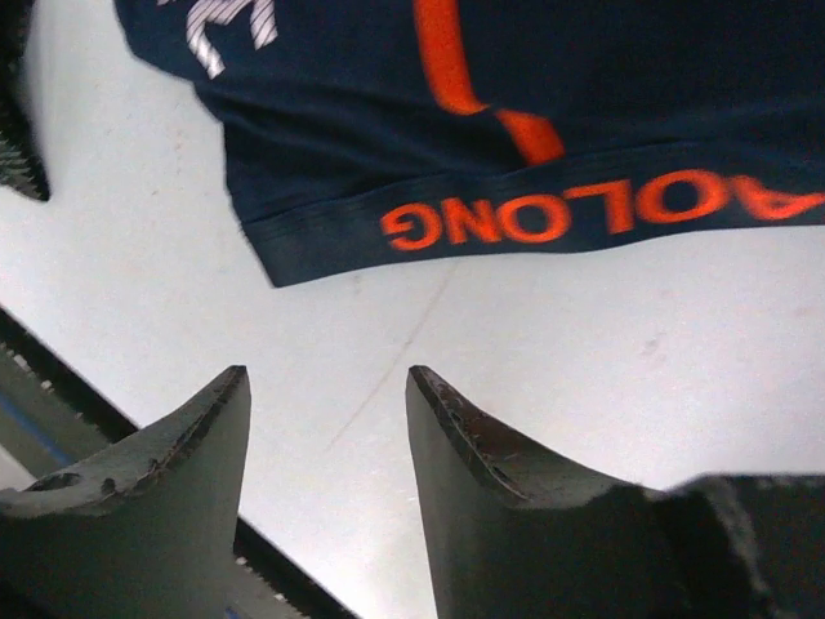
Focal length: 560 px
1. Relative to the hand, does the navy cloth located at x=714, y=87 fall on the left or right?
The answer is right.
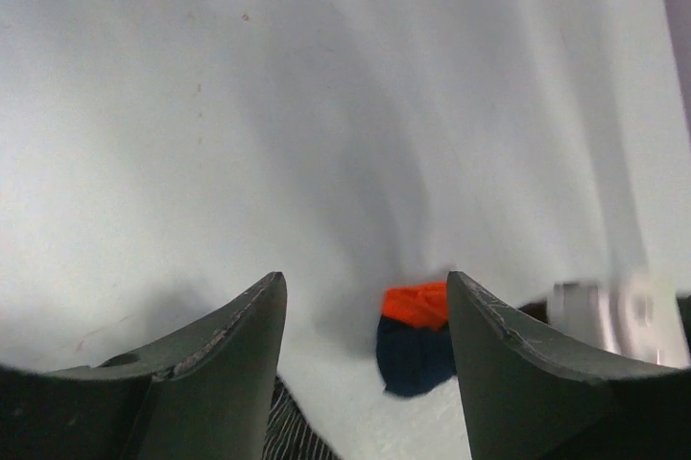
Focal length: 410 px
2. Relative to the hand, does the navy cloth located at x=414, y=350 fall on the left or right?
The answer is right.
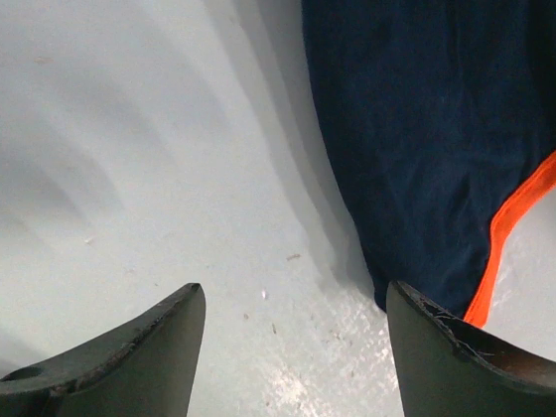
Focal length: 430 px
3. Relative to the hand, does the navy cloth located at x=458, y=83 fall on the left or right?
The answer is right.
